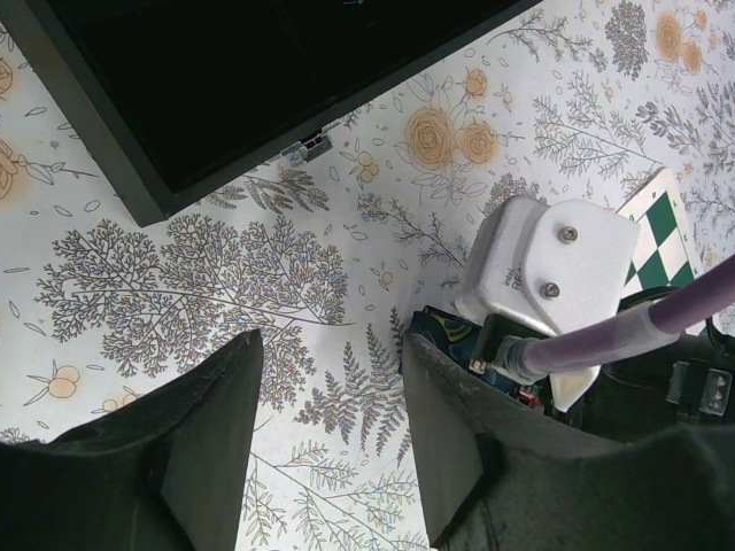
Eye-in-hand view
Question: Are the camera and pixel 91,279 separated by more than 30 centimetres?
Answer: no

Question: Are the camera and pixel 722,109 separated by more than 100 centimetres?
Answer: no

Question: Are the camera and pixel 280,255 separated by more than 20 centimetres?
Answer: yes

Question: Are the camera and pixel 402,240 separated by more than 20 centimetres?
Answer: yes

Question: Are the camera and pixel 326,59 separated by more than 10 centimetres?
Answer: yes

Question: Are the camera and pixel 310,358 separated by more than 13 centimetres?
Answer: yes

